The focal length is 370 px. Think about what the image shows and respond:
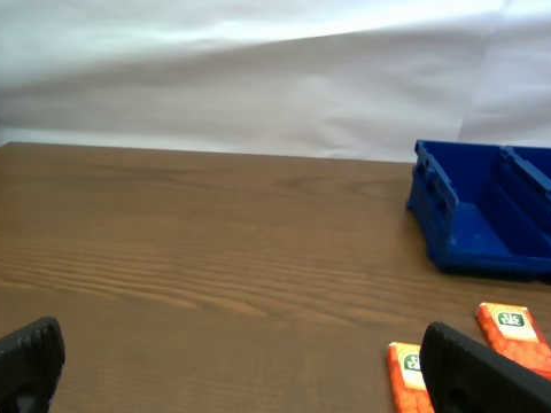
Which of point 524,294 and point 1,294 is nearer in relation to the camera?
point 1,294

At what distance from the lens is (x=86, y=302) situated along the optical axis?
1.069 ft

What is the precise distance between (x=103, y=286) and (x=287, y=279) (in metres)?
0.179

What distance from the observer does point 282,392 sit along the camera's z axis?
0.266 m

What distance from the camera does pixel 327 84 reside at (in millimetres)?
562

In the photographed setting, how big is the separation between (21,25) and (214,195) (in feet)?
1.386

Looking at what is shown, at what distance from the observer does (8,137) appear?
652 millimetres

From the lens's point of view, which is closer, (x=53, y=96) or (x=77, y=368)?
(x=77, y=368)

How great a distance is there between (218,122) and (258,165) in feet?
0.331

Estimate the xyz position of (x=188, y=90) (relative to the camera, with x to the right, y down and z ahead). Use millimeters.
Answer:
(-139, -186, 582)

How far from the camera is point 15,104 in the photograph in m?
0.617

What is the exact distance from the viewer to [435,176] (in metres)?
0.406

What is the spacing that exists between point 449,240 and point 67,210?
0.441 meters

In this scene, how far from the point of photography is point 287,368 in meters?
0.284

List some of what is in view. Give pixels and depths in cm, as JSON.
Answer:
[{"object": "tray", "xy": [501, 212], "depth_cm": 44.2}]

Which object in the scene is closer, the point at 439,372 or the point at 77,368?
the point at 439,372

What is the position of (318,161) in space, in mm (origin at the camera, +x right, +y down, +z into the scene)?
(68, -73, 614)

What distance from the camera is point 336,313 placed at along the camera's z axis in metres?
0.335
